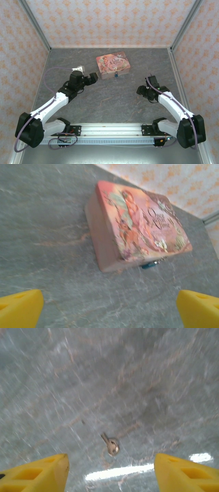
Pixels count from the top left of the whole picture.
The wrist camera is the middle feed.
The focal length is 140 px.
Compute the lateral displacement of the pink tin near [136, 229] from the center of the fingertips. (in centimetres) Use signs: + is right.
+5.4
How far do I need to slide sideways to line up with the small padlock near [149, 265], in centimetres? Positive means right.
+9.3
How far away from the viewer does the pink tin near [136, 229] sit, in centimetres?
26.9
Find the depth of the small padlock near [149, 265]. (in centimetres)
31.2
